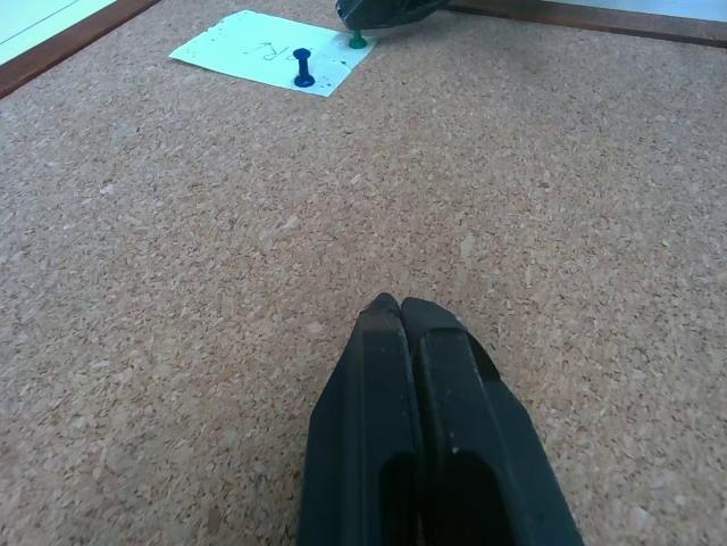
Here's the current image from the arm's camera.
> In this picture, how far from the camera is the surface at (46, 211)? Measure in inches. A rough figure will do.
approximately 5 inches
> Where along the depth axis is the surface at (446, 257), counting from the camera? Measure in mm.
approximately 121 millimeters
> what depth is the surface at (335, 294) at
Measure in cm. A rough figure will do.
approximately 11 centimeters
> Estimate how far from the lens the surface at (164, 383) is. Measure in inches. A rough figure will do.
approximately 4 inches
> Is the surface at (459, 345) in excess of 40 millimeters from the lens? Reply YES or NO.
YES
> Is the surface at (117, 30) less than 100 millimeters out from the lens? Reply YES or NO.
NO
